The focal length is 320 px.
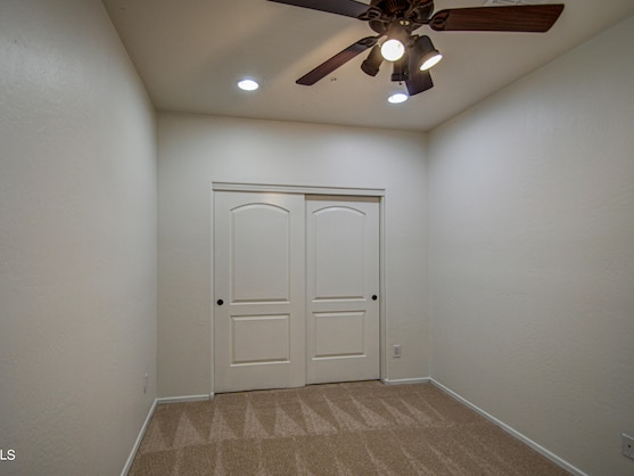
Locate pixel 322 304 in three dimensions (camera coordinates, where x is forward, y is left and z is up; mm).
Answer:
(3316, -49, -686)

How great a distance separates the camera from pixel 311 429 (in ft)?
8.06

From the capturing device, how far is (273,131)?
312 cm

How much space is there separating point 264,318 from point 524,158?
2540 millimetres

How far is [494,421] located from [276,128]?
3145 millimetres

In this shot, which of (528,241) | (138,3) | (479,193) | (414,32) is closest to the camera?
(138,3)

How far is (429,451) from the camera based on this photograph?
88.8 inches

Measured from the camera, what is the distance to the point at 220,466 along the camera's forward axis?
2.03 m

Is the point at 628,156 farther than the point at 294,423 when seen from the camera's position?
No

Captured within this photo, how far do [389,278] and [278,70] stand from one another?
7.30ft

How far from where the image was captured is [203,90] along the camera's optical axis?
249cm

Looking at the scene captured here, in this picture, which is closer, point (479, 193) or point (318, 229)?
point (479, 193)

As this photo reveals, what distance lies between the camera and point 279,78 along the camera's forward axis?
2326 mm

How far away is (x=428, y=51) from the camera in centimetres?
148

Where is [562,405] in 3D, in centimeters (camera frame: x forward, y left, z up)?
(213, -155, -107)

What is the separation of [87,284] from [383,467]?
6.68 ft

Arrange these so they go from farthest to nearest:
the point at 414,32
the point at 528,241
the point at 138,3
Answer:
the point at 528,241 > the point at 414,32 > the point at 138,3

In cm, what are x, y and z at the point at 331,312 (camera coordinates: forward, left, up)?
(334, -14, -77)

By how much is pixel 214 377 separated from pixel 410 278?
2194 millimetres

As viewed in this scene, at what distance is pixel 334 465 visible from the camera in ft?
6.82

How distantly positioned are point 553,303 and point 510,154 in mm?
1120

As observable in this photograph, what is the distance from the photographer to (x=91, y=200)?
142 cm

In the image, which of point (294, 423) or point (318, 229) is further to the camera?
point (318, 229)
